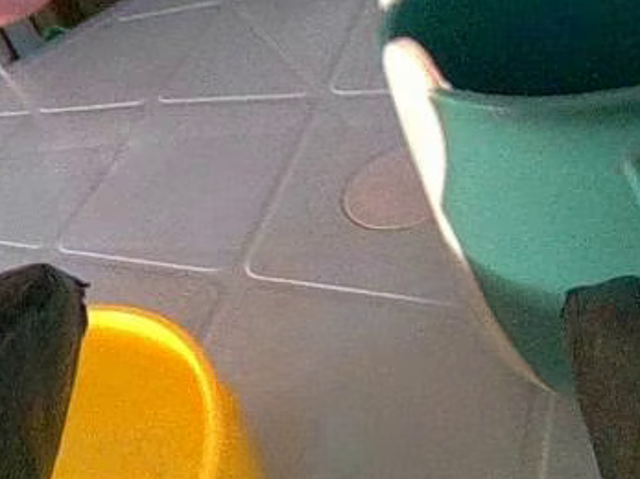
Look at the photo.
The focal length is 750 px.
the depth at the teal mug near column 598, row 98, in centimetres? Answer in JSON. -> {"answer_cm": 10.5}
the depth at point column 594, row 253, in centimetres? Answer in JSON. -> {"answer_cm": 11.6}
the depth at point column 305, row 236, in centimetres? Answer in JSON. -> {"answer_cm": 25.9}
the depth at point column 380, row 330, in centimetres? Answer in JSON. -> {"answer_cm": 21.6}
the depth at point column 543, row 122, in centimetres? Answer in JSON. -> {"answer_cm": 10.8}
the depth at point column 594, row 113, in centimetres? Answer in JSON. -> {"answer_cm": 10.5}
